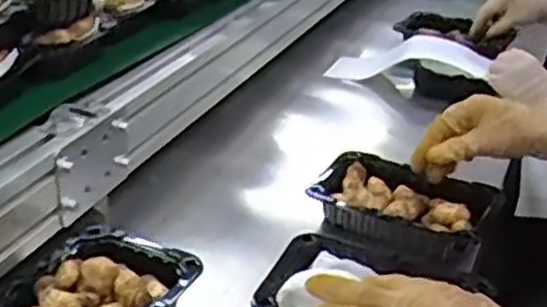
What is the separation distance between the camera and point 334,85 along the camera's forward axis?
1.185 metres

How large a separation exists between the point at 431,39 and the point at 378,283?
689 mm

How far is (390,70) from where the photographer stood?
118.7 centimetres

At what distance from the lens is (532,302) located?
42.58 inches

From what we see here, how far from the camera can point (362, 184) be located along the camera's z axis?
0.836 metres

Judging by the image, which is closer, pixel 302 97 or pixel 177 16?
pixel 177 16

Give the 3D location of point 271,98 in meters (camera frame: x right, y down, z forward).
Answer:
(-0.003, -0.078, 1.115)

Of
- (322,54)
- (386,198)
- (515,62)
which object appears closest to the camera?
(386,198)

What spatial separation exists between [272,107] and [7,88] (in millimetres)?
476

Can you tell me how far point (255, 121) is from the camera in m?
1.083

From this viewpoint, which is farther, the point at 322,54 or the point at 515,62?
the point at 322,54

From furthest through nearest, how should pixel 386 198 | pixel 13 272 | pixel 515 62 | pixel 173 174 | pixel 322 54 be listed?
pixel 322 54, pixel 515 62, pixel 173 174, pixel 386 198, pixel 13 272

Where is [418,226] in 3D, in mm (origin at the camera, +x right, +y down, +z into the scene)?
(144, 73, 772)

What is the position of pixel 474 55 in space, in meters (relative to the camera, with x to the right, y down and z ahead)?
(0.289, -0.141, 1.119)

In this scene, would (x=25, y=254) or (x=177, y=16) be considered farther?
(x=177, y=16)

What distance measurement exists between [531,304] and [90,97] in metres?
0.675

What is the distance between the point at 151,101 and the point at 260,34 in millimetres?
318

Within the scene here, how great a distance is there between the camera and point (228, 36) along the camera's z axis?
3.352 feet

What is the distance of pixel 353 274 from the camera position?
0.653 m

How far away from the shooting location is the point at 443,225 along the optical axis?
0.783 meters

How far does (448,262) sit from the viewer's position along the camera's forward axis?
2.535ft

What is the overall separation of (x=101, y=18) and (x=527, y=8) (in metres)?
0.702

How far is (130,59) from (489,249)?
54.0cm
